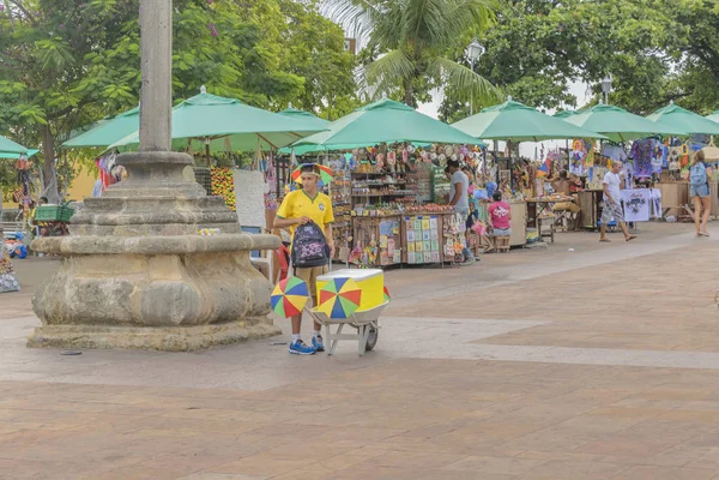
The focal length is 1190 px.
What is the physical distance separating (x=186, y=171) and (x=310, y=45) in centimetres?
2583

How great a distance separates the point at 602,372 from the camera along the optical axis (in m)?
8.70

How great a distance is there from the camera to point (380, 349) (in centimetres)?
1033

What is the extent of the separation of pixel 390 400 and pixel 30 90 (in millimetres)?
19941

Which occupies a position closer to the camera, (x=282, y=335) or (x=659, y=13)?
(x=282, y=335)

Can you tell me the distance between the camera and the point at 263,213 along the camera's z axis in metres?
16.4

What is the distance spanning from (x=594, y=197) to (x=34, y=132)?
45.7ft

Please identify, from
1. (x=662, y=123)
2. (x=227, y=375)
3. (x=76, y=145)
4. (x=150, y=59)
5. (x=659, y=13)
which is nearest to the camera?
(x=227, y=375)

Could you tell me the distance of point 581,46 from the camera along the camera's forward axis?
36469 mm

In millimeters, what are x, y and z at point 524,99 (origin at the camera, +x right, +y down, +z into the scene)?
(5116, -4372, 37062)

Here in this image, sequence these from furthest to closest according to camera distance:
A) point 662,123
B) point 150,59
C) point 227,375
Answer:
point 662,123 → point 150,59 → point 227,375

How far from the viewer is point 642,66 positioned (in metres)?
38.1

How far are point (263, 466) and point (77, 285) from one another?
205 inches

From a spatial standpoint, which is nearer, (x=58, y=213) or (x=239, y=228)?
(x=239, y=228)

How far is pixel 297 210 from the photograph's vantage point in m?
10.5

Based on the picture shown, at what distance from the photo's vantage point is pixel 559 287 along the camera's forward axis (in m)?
15.3

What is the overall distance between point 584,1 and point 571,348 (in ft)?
97.8

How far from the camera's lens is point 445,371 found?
353 inches

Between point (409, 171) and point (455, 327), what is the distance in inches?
351

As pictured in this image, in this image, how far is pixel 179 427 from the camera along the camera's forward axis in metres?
7.07

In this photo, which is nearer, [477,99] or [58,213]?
[58,213]

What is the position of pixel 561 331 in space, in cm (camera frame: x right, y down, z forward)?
(188, 85, 1109)

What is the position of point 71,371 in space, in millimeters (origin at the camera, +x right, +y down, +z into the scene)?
(-2292, 1043, 9492)
